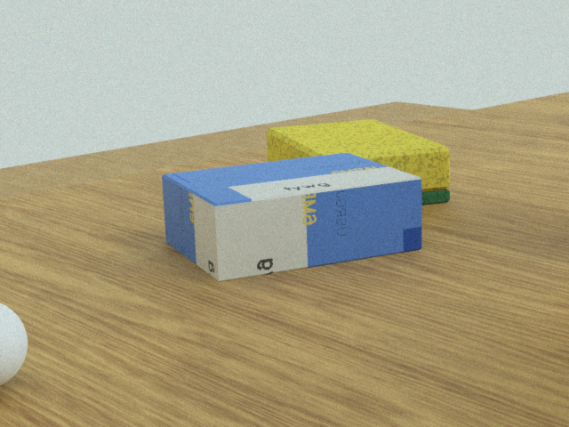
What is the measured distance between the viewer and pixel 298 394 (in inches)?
11.60

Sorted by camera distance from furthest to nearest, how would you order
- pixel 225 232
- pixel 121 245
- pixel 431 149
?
1. pixel 431 149
2. pixel 121 245
3. pixel 225 232

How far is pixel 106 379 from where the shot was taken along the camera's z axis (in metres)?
0.31

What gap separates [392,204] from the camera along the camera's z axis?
41.9 centimetres

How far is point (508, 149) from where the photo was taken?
2.064ft

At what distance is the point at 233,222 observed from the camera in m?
0.39

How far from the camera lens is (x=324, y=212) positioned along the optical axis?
40.7 centimetres

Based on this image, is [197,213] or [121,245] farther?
[121,245]

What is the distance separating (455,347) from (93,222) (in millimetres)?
219

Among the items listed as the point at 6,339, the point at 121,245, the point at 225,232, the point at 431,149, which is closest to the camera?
the point at 6,339

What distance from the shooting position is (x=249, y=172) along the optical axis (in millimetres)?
443

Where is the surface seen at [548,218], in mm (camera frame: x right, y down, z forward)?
(114, 2, 470)

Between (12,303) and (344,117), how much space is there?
19.640ft

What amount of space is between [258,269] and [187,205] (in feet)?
0.13

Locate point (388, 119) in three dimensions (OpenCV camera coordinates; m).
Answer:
(0.595, -0.534, 6.199)

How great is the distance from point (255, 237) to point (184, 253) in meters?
0.04

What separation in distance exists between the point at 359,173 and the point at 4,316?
17.5cm

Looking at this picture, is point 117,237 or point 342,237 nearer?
point 342,237

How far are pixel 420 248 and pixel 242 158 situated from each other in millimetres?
221

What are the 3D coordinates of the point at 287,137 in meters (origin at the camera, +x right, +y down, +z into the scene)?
(0.002, -0.038, 0.539)

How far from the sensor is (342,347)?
1.077 feet

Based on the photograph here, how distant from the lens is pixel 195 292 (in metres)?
0.39

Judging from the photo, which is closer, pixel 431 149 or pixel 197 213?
pixel 197 213
